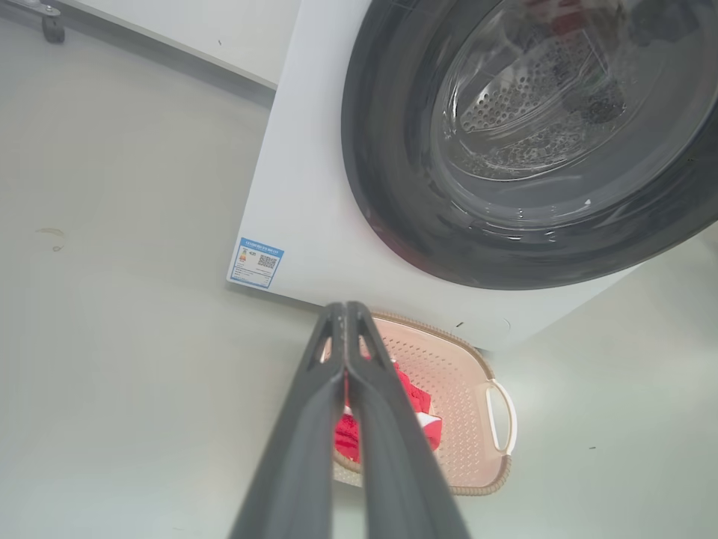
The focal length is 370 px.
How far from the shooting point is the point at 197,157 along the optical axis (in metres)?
0.83

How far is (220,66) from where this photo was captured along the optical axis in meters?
1.09

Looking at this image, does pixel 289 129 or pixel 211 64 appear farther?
pixel 211 64

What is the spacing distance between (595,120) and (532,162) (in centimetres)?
7.6

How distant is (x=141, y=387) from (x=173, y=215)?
0.34 metres

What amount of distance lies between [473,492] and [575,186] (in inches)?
15.67

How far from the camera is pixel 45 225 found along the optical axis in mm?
580

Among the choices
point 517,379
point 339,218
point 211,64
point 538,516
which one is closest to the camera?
point 339,218

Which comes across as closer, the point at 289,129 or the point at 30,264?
the point at 289,129

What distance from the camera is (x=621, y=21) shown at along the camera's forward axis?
1.113 feet

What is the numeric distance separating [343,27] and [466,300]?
0.46 metres

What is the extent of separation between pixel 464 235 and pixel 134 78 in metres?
0.94

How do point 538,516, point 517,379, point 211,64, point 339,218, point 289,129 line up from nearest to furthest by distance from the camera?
point 289,129, point 339,218, point 538,516, point 517,379, point 211,64

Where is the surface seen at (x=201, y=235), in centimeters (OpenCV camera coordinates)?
(-29.9, -6.4, 69.5)

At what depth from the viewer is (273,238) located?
1.759ft

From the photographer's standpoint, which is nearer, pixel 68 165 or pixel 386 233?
pixel 386 233

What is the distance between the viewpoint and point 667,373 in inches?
42.41

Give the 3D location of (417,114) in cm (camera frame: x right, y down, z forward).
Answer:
(5.9, -15.5, 37.7)

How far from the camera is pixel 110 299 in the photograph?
54.9 centimetres

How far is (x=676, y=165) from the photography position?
1.347 feet

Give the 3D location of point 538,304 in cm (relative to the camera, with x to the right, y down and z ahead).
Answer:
(31.5, 6.1, 64.5)

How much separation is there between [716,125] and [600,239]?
0.501 feet

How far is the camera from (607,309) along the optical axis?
1.16m
